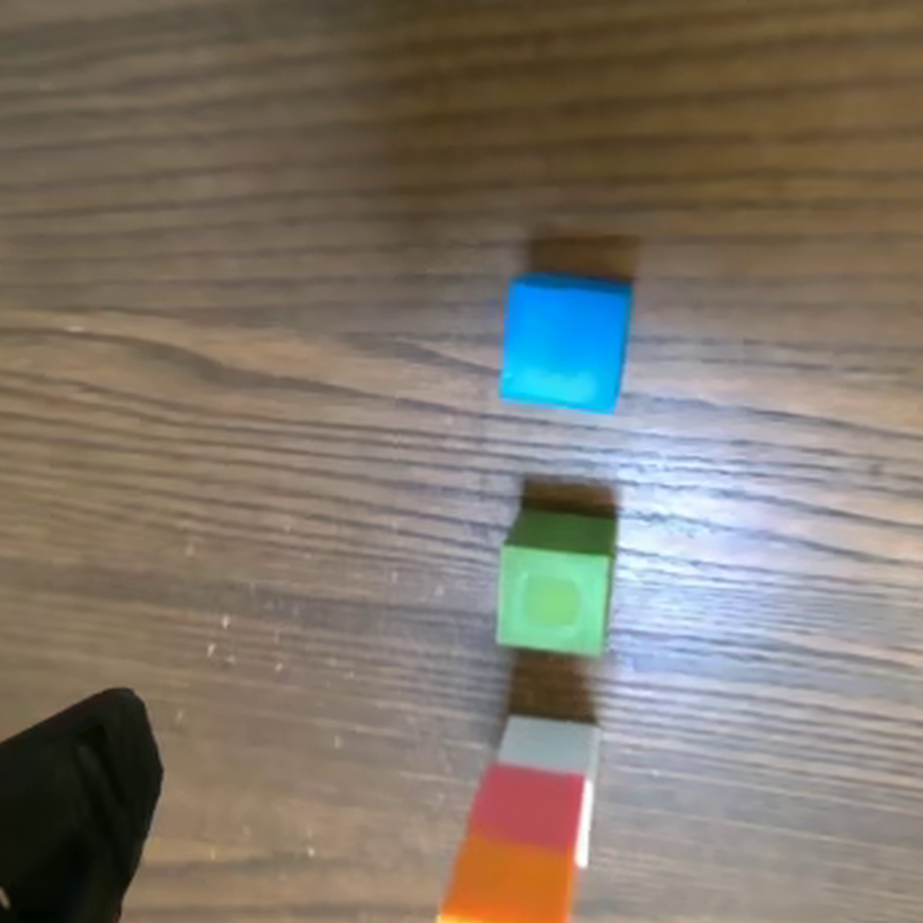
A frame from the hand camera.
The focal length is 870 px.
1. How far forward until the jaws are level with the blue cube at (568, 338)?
That'd be 108 mm.
